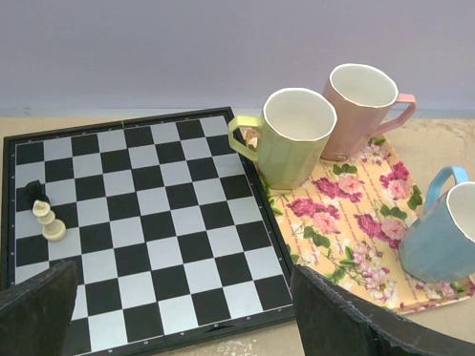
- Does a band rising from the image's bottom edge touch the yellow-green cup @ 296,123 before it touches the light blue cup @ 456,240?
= no
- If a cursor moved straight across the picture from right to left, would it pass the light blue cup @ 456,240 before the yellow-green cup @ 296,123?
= yes
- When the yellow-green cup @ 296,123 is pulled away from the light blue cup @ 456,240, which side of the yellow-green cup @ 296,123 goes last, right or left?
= right
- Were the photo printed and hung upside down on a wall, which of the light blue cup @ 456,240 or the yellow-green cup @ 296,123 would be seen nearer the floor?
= the yellow-green cup
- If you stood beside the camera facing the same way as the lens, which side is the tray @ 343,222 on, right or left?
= right
